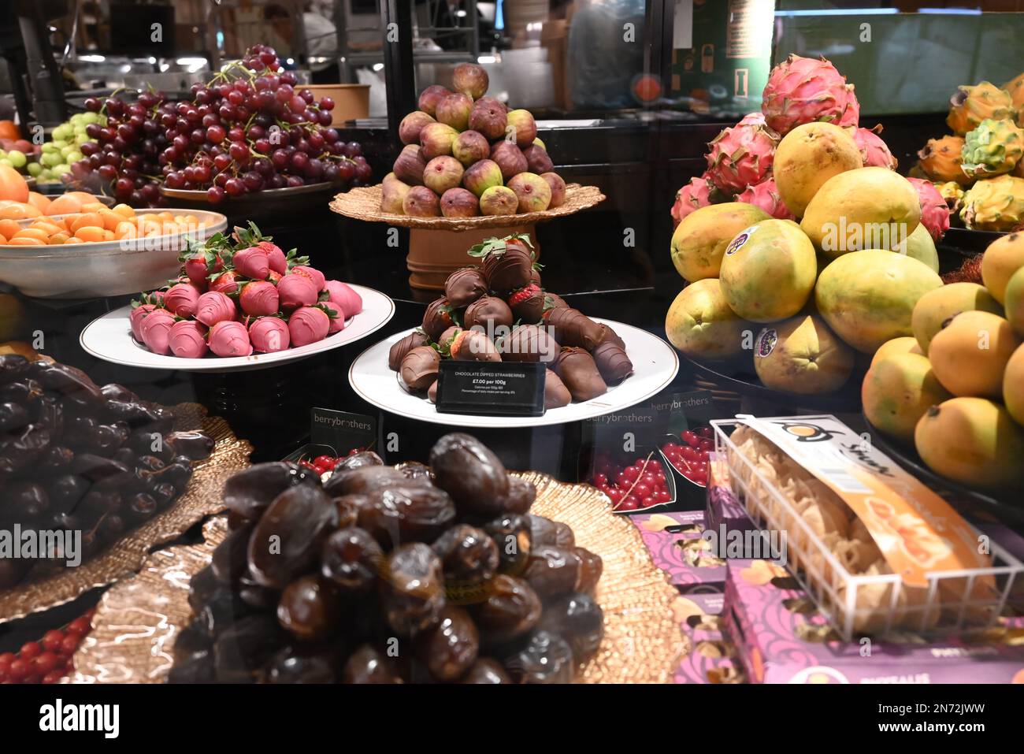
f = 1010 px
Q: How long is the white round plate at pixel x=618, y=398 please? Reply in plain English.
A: The real-world length of the white round plate at pixel x=618, y=398 comes to approximately 11.1 in.
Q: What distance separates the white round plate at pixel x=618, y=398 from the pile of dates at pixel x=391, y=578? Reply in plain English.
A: The 3D distance between the white round plate at pixel x=618, y=398 and the pile of dates at pixel x=391, y=578 comes to 14.2 in.
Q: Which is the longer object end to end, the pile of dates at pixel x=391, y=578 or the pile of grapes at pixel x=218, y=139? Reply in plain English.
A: Between the pile of grapes at pixel x=218, y=139 and the pile of dates at pixel x=391, y=578, the bigger item is the pile of grapes.
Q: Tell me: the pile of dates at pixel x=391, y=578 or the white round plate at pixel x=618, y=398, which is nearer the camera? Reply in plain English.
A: From the camera's viewpoint, the closer of the pile of dates at pixel x=391, y=578 and the white round plate at pixel x=618, y=398 is the pile of dates.
